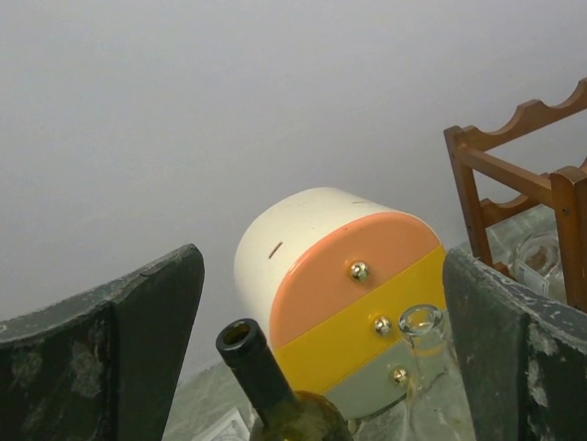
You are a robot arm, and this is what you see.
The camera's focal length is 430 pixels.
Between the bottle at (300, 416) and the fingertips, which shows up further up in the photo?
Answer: the fingertips
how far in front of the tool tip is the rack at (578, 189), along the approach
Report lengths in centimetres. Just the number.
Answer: 15.3
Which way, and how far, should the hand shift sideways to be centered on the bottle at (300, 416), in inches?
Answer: 0.8 to the left
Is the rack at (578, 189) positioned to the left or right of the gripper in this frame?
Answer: right
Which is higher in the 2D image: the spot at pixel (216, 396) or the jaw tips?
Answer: the jaw tips
